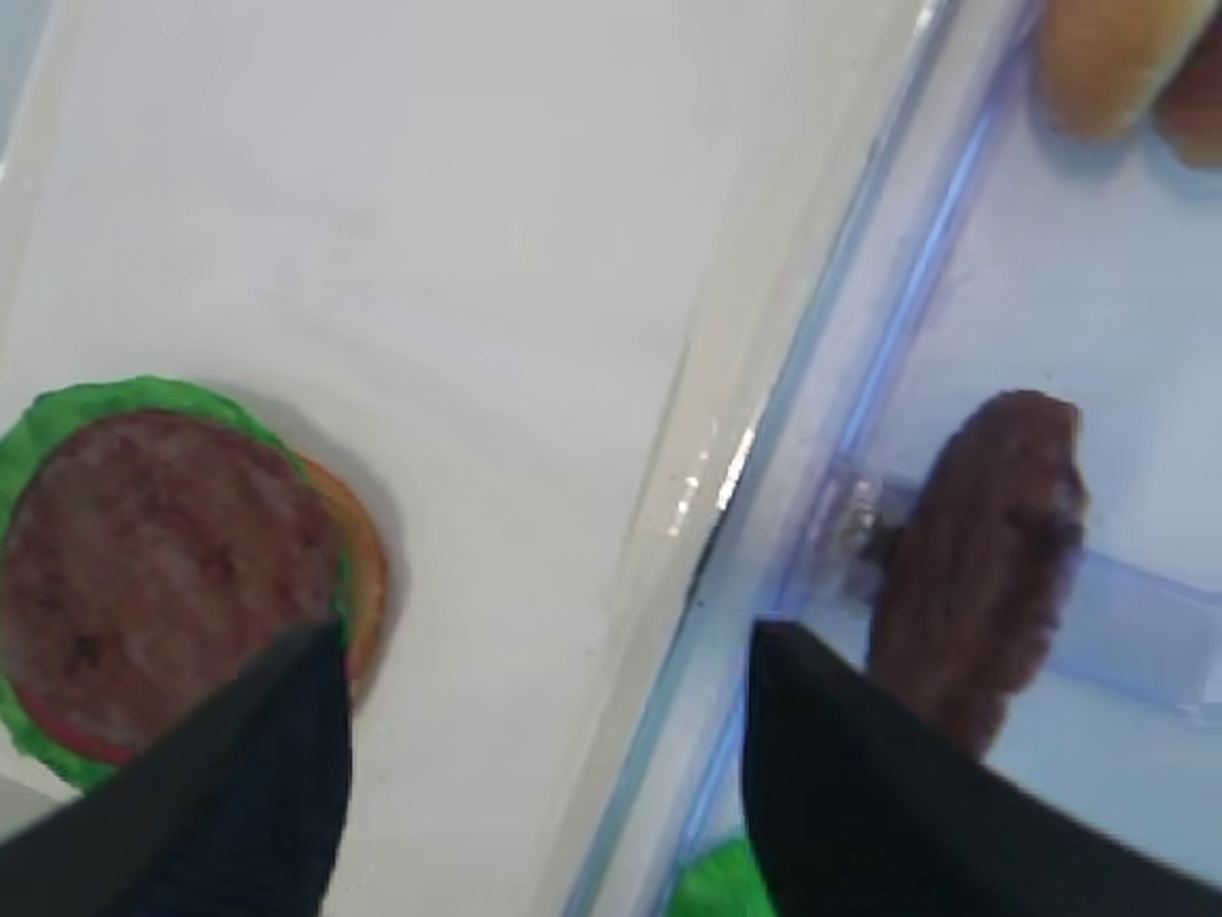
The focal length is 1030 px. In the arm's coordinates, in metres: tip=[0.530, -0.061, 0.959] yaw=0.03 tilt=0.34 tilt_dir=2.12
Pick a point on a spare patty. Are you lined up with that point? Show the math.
Spare patty: at (979, 561)
Where the gripper would land: (649, 517)
Error right in the picture ~ 0.069 m
Error up in the picture ~ 0.004 m
Picture right, in the arm's axes = (cos(yaw), sin(yaw)) = (cos(0.03), sin(0.03)) = (1.000, 0.030)
Picture up, in the arm's axes = (-sin(yaw), cos(yaw)) = (-0.030, 1.000)
Move = error right * picture right + error up * picture up = 0.069 * (1.000, 0.030) + 0.004 * (-0.030, 1.000) = (0.069, 0.006) m
Goal = tip + move = (0.530, -0.061) + (0.069, 0.006) = (0.599, -0.055) m
Distance to move = sqrt(0.069**2 + 0.006**2) = 0.069 m
Lined up (within 0.02 m)? 0.069 >= 0.02, so no
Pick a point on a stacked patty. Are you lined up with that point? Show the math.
Stacked patty: at (164, 561)
Where the gripper would land: (649, 517)
Error right in the picture ~ -0.124 m
Error up in the picture ~ -0.010 m
Picture right, in the arm's axes = (cos(yaw), sin(yaw)) = (cos(0.03), sin(0.03)) = (1.000, 0.030)
Picture up, in the arm's axes = (-sin(yaw), cos(yaw)) = (-0.030, 1.000)
Move = error right * picture right + error up * picture up = -0.124 * (1.000, 0.030) + (-0.010) * (-0.030, 1.000) = (-0.124, -0.014) m
Goal = tip + move = (0.530, -0.061) + (-0.124, -0.014) = (0.406, -0.075) m
Distance to move = sqrt((-0.124)**2 + (-0.014)**2) = 0.125 m
Lined up (within 0.02 m)? 0.125 >= 0.02, so no
